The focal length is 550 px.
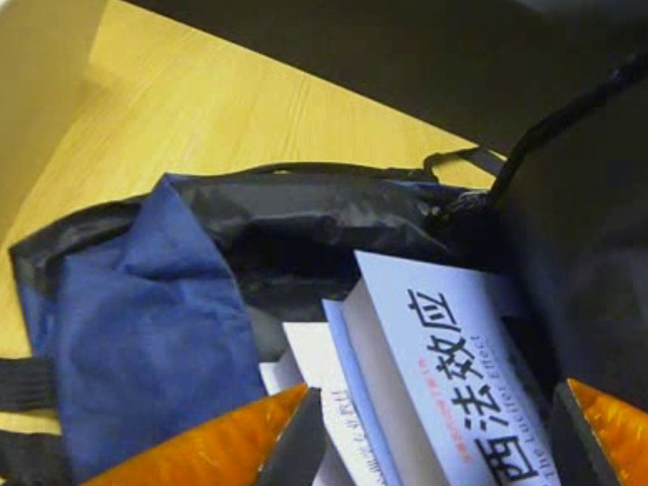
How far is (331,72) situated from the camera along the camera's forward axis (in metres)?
0.520

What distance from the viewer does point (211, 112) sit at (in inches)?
15.83

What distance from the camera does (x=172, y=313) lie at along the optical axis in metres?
0.214

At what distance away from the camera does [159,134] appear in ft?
1.161

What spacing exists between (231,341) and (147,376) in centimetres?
4.2

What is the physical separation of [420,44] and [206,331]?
39.9 cm

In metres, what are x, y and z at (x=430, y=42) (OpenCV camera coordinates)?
(0.099, -0.223, 0.478)

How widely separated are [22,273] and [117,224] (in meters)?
0.052

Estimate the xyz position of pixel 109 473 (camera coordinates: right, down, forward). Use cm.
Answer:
(-4.9, 5.7, 9.8)

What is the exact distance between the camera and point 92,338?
190 mm

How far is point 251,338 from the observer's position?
22.6 centimetres

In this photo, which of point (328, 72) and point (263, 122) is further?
point (328, 72)

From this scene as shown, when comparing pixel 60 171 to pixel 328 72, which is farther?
pixel 328 72

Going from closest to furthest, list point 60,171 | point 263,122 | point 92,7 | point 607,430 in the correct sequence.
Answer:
point 607,430 < point 92,7 < point 60,171 < point 263,122

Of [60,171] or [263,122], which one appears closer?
[60,171]

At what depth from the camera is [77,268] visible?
7.90 inches

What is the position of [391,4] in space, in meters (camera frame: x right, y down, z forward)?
(0.056, -0.255, 0.451)

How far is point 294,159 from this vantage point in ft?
1.335

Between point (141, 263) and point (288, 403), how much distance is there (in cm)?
10.3

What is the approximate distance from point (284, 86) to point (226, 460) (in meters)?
0.437

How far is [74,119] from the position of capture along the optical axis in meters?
0.319

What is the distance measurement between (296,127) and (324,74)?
11.8cm

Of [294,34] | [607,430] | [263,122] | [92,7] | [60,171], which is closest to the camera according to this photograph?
[607,430]
